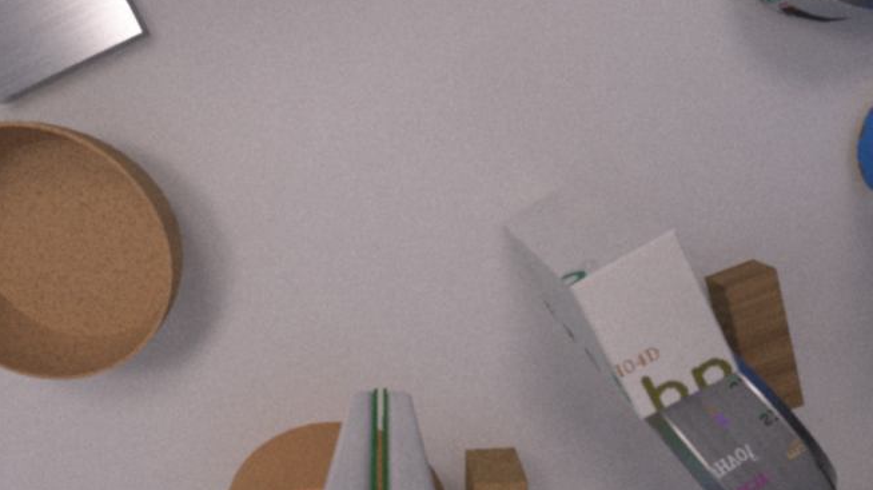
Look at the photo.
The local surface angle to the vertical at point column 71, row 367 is 5°.
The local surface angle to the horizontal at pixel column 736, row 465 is 19°.
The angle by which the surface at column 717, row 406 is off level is 40°.
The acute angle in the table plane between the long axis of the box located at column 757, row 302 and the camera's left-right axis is 69°.
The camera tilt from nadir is 14°.
